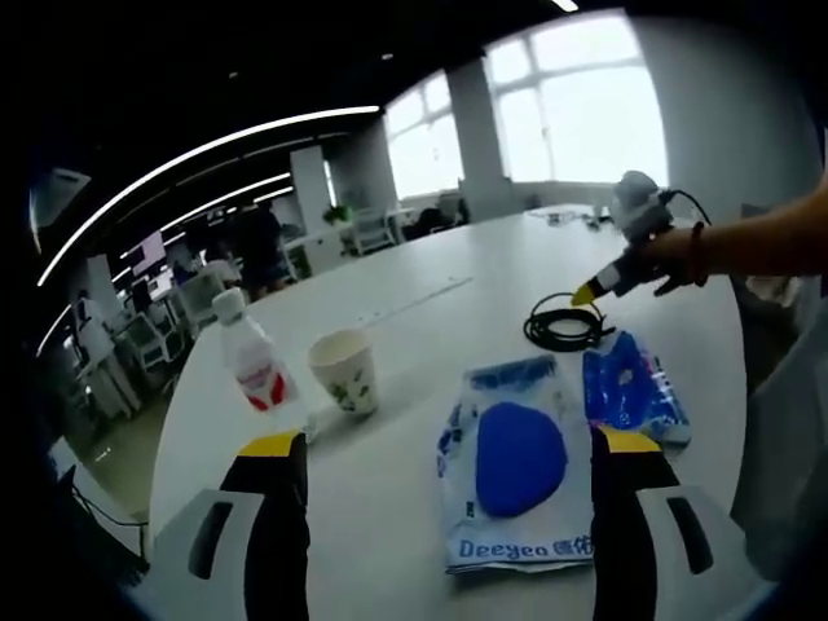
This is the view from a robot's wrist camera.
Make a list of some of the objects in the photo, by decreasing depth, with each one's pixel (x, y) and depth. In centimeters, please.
green potted plant: [334, 214]; 330.1 cm
office chair: [371, 233]; 322.0 cm
black coiled cable: [537, 326]; 37.4 cm
paper cup: [342, 361]; 24.5 cm
blue plastic packet: [626, 388]; 22.4 cm
clear plastic bottle: [249, 352]; 20.0 cm
blue oval object: [522, 458]; 19.4 cm
white blue wipes packet: [555, 533]; 13.2 cm

